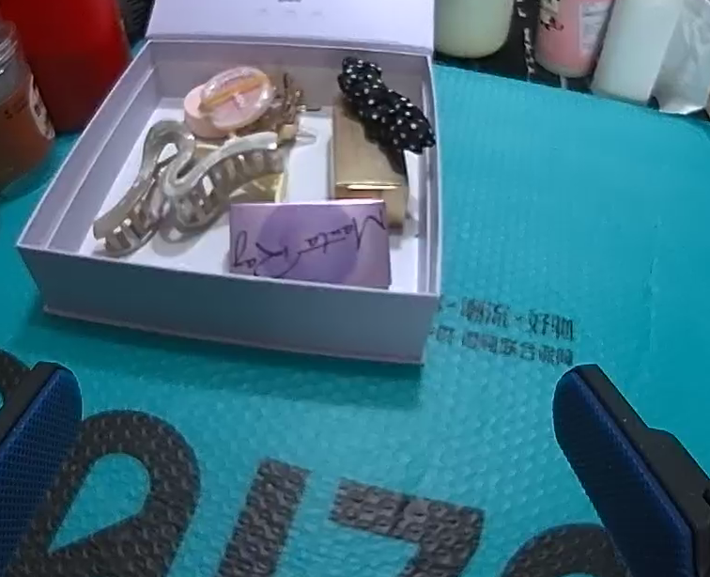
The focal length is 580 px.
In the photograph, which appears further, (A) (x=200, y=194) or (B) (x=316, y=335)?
(A) (x=200, y=194)

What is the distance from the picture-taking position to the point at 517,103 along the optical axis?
448 mm

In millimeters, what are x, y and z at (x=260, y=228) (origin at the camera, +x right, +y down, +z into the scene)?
(-52, -33, 317)

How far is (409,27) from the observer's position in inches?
15.48

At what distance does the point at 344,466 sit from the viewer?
0.27 metres

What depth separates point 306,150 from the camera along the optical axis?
1.320 ft

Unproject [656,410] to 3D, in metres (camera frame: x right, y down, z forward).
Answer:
(0.168, 0.073, 0.289)

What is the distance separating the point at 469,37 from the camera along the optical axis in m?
0.48

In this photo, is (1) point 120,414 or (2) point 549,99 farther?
(2) point 549,99

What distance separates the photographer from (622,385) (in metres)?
0.30

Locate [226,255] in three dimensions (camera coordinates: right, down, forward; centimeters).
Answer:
(-7.7, -1.9, 34.3)

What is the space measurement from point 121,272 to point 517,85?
0.36m

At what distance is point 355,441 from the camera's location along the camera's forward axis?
27.9 centimetres

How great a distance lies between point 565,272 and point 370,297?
0.15m

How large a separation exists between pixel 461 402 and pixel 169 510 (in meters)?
0.15

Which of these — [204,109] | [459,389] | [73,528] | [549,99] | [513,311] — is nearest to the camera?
[73,528]

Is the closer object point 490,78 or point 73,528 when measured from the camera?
point 73,528

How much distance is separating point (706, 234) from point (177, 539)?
0.39 meters

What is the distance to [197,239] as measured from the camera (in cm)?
34.8

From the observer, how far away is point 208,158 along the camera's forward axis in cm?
33.0

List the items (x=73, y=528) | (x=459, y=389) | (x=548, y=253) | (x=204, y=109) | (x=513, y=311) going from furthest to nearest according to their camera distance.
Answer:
(x=204, y=109) → (x=548, y=253) → (x=513, y=311) → (x=459, y=389) → (x=73, y=528)

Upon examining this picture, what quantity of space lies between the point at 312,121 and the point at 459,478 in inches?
11.03

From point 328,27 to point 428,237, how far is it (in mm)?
189
